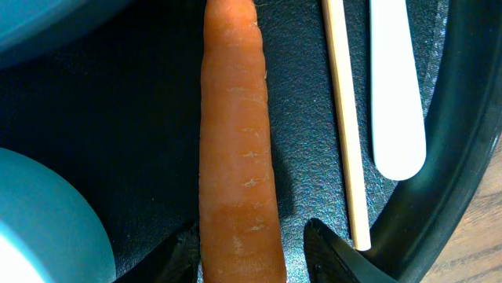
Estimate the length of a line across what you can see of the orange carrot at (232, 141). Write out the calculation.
Actual size: about 2.2 cm
Opposite edges: (200, 145), (269, 138)
Size in the image = sqrt((269 - 200)^2 + (145 - 138)^2) = 69 px
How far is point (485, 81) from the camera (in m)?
0.098
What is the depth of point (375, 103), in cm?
10.1
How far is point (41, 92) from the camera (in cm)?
8.9
